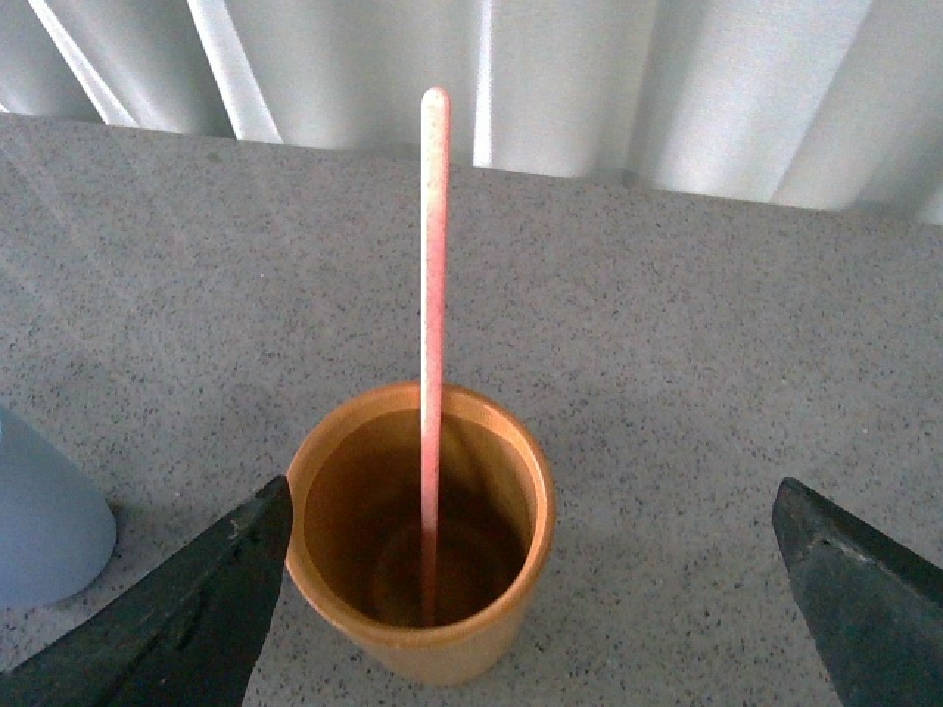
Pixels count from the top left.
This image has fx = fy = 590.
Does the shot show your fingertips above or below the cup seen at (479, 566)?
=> Above
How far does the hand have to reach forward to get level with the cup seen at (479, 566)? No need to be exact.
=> 114 mm
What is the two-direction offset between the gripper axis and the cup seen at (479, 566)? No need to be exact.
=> Left: 5 mm, then down: 151 mm
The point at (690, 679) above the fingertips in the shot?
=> No
